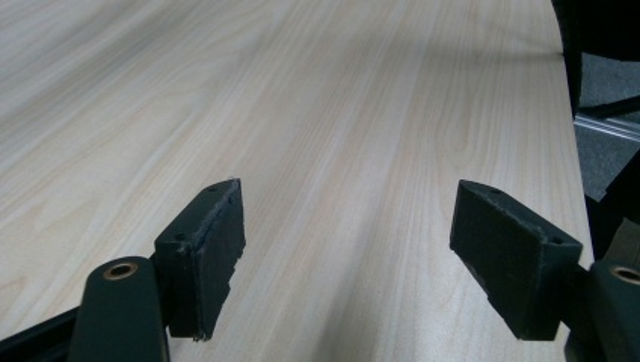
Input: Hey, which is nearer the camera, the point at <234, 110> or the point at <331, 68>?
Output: the point at <234, 110>
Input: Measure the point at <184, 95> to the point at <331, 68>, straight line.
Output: 101 mm
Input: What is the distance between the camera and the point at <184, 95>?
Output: 208 mm
